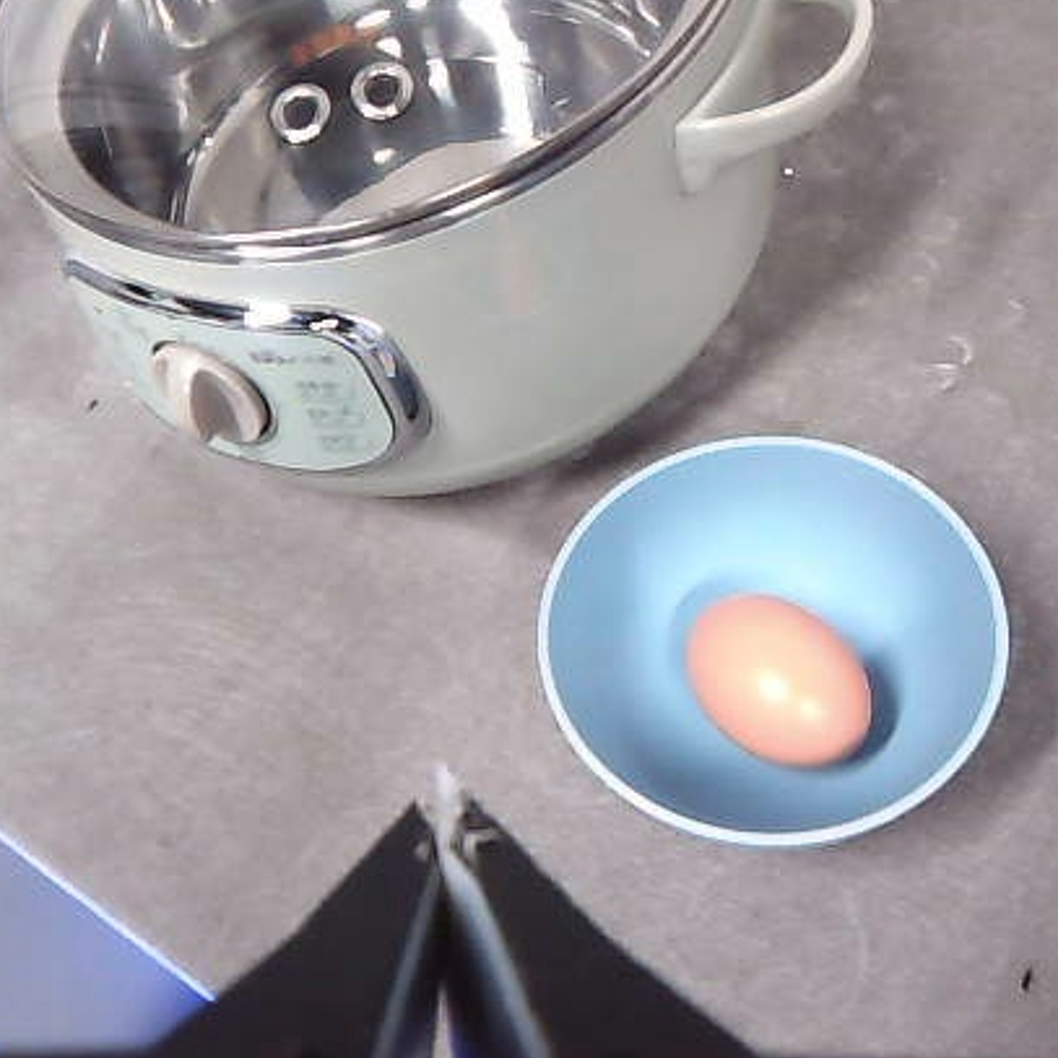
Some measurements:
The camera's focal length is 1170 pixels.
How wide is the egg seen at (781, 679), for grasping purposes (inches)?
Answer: 2.2in
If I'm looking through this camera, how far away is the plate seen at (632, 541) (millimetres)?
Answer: 352mm
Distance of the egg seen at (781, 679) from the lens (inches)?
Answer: 12.7in
